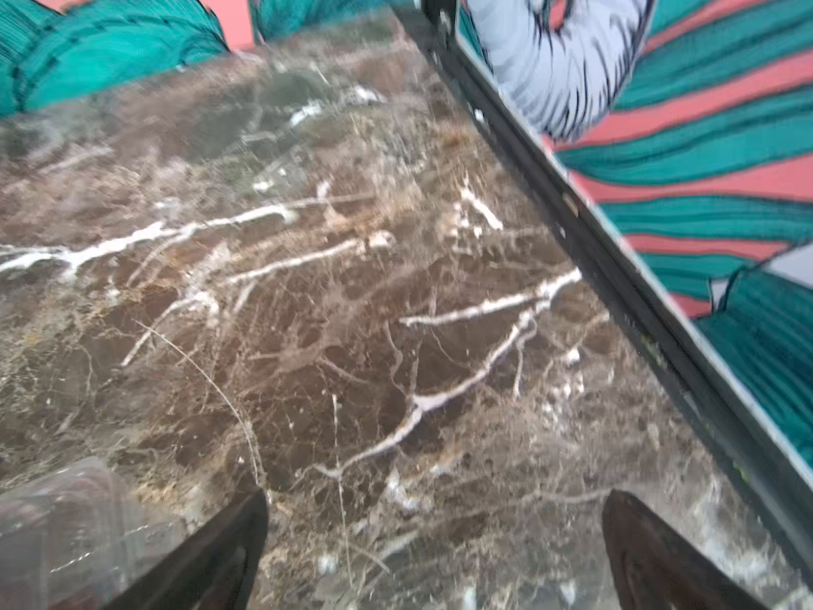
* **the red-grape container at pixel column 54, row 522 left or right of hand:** left
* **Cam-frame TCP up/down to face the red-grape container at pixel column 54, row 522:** down
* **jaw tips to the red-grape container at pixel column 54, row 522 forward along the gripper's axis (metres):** 0.038
